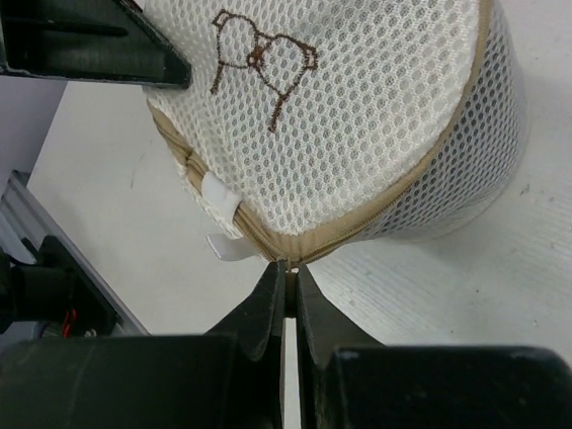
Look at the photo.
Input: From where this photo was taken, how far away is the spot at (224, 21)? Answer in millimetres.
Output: Roughly 168 mm.
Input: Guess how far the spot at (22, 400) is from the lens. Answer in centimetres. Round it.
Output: Roughly 3 cm.
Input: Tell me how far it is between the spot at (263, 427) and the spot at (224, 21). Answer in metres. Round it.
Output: Roughly 0.16 m.
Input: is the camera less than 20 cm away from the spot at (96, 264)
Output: No.
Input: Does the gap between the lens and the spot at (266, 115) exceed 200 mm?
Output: No.
